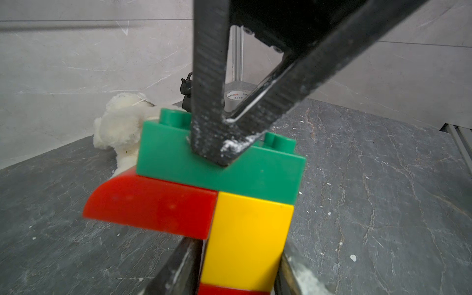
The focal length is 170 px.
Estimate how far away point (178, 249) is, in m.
0.073
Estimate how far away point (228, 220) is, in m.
0.067
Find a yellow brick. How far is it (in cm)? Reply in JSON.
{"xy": [247, 240], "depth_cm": 6.9}
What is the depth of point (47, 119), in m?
0.371
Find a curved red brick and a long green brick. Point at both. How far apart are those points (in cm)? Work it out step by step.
Curved red brick: pixel (153, 204), depth: about 6.4 cm
Long green brick: pixel (219, 176), depth: about 6.5 cm
Gap in the image plane: about 2.7 cm
Depth gap = 6.5 - 6.4 = 0.1 cm
Total distance = sqrt(gap in the image plane^2 + depth gap^2) = sqrt(2.7^2 + 0.1^2) = 2.7 cm
